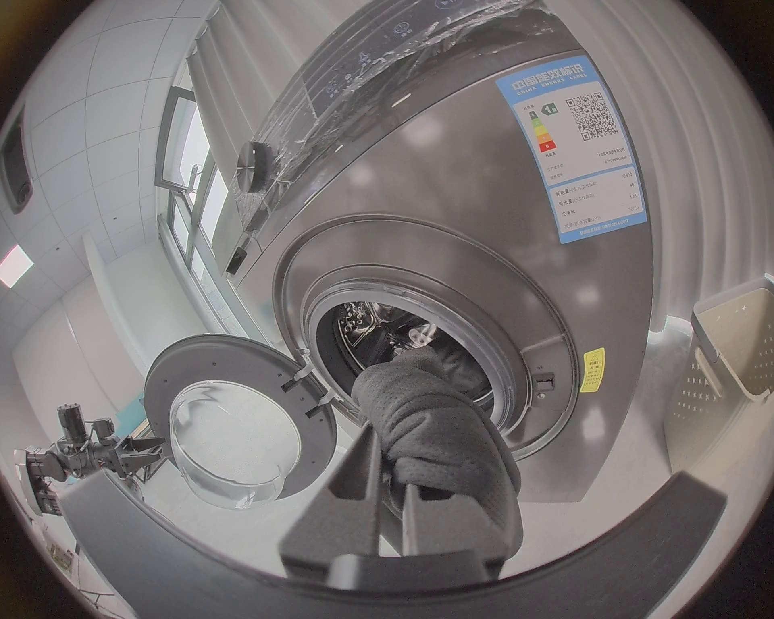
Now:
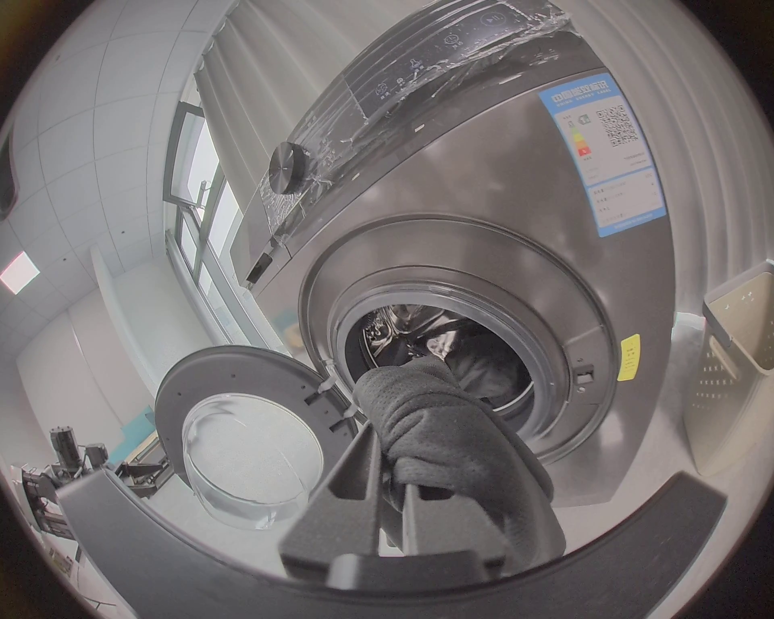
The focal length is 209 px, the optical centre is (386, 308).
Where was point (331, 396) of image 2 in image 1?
[307, 384]
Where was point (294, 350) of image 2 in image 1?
[273, 339]
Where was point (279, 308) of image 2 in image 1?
[257, 298]
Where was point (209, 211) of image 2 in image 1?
[201, 195]
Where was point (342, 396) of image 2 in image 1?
[319, 384]
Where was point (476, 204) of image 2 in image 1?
[426, 205]
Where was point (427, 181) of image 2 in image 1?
[377, 181]
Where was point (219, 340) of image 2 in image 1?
[212, 325]
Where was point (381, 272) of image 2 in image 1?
[342, 270]
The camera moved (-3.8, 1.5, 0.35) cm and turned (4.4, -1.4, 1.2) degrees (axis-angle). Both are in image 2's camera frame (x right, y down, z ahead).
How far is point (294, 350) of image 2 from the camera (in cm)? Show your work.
Same point in image 1: (273, 339)
Lens distortion: too large to triangulate
Depth by eye ≈ 41.4 cm
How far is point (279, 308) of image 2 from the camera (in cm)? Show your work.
Same point in image 1: (257, 298)
Lens distortion: too large to triangulate
Depth by eye ≈ 35.6 cm
